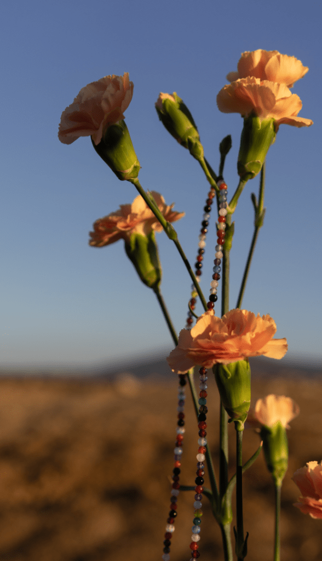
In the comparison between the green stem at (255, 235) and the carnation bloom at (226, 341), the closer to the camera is the carnation bloom.
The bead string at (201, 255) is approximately 0.003 m in width.
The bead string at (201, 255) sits 0.301 m from the camera.
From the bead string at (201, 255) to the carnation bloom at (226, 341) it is 0.089 m.
